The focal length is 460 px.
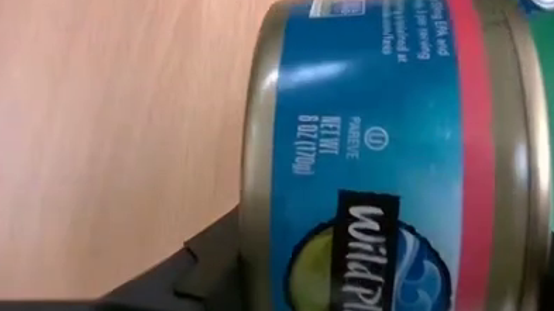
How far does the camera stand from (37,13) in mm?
145

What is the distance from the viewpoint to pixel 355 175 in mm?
62

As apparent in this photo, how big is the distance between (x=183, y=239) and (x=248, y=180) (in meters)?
0.093

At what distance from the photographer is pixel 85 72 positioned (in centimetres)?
14.8

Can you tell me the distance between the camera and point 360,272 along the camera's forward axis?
0.064 meters

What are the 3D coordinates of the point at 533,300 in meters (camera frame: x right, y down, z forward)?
(0.037, 0.021, 0.063)

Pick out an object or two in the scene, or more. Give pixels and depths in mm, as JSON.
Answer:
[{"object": "can", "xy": [399, 178], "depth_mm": 61}]

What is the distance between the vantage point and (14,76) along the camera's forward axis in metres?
0.141

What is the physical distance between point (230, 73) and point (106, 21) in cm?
4.3

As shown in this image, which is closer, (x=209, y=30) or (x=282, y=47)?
(x=282, y=47)

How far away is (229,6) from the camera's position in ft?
0.549

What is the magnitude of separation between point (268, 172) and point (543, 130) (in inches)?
1.53

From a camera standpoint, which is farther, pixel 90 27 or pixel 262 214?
pixel 90 27

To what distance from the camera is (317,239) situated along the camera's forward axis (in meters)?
0.064

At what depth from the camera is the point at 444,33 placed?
0.216ft

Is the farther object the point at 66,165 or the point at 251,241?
the point at 66,165

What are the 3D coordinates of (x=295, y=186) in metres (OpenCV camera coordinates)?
(0.003, 0.004, 0.065)

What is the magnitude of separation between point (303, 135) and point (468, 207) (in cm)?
2.5
